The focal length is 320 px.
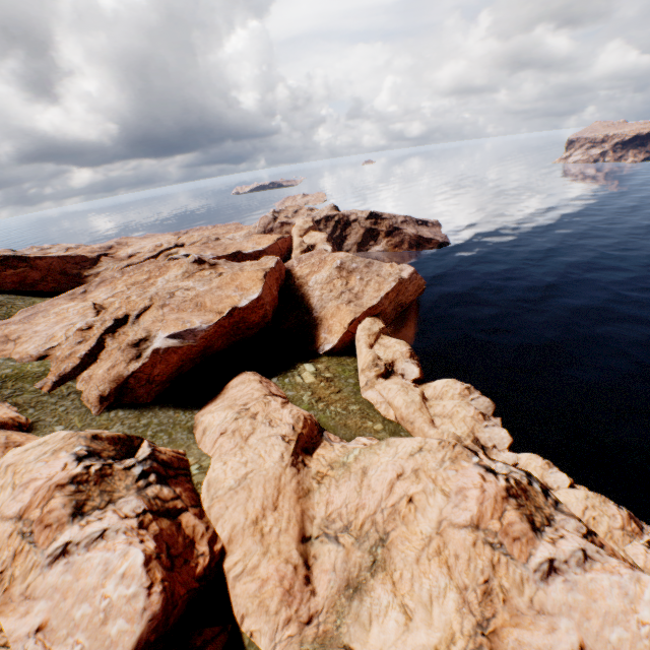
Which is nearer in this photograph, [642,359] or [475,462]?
[475,462]

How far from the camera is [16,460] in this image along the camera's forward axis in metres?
20.8

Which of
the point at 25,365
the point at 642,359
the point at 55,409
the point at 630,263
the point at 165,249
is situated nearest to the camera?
the point at 55,409

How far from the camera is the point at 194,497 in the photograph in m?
22.3

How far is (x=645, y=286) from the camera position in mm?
54625

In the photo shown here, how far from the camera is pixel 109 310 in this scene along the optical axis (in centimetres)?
4450

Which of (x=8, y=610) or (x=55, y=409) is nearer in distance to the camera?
(x=8, y=610)

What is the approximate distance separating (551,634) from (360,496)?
11.1m

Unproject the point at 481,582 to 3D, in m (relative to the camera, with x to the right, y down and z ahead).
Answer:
(8.28, 13.59, 17.16)

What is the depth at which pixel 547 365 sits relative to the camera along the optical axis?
136 ft

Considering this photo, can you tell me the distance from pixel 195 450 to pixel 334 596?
54.0 ft

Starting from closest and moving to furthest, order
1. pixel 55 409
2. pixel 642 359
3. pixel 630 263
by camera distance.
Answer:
1. pixel 55 409
2. pixel 642 359
3. pixel 630 263

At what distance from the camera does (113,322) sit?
41719mm

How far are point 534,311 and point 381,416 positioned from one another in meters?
35.3

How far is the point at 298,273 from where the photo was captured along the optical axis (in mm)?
65875

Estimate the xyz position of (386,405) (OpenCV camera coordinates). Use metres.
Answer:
(6.74, 8.86, 35.66)

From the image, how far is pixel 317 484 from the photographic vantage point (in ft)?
79.3

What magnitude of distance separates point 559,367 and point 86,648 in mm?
48923

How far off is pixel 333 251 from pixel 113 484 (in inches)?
2602

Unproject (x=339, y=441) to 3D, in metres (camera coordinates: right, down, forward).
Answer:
(1.32, 10.43, 29.16)

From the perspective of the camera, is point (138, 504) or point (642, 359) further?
point (642, 359)

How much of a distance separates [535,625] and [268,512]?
1523 centimetres

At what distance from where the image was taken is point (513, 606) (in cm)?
1636
